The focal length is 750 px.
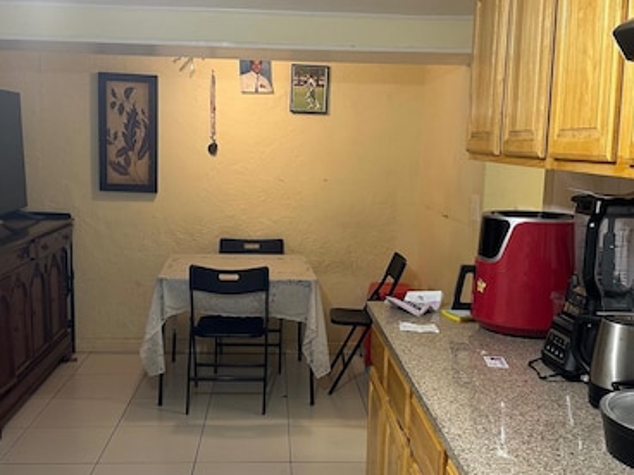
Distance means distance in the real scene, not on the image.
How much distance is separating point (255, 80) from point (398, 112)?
1.03m

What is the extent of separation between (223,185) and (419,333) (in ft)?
10.3

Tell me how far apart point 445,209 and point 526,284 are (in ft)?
7.52

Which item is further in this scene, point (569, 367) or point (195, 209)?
point (195, 209)

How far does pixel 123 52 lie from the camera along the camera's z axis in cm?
356

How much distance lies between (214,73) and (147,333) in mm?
1960

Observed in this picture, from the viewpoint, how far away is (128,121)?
17.1ft

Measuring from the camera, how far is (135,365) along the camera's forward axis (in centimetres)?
507

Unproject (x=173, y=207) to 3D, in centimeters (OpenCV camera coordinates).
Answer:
(-103, -21, 535)

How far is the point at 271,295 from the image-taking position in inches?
171

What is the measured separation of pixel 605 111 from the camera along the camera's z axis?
166cm

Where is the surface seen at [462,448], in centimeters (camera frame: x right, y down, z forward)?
(30, 43, 151)

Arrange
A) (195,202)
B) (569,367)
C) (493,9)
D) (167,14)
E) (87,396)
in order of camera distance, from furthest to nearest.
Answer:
(195,202)
(87,396)
(167,14)
(493,9)
(569,367)

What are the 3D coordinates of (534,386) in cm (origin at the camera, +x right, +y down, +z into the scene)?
(56, 38, 192)

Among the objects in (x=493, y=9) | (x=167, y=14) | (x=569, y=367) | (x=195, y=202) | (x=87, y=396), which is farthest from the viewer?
(x=195, y=202)

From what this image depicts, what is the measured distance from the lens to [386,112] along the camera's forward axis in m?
5.32

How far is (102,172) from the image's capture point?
528 cm

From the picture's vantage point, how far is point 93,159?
527cm

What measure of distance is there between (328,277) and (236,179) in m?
0.97

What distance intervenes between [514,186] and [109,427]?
2419mm

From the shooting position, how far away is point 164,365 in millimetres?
4521

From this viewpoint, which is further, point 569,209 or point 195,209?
point 195,209

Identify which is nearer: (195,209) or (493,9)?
(493,9)
